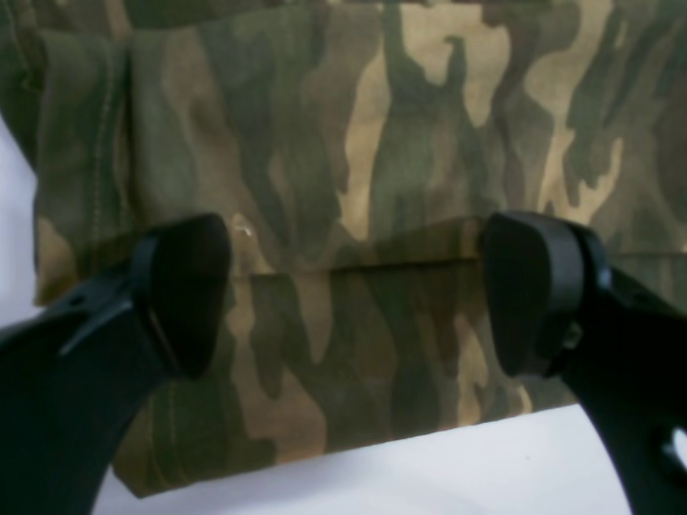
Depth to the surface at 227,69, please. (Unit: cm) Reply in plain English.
In this image, the depth of the surface at 227,69 is roughly 10.6 centimetres.
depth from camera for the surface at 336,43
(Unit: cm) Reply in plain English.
The distance between the lens and the surface at 336,43 is 10.7 centimetres.
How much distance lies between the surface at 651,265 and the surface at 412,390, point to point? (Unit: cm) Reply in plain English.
Going straight from the surface at 651,265 to the surface at 412,390 covers 8.1 centimetres.
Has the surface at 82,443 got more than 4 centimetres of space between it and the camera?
Yes
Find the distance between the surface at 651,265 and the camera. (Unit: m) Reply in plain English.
The surface at 651,265 sits 0.106 metres from the camera.
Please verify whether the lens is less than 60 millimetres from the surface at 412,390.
No
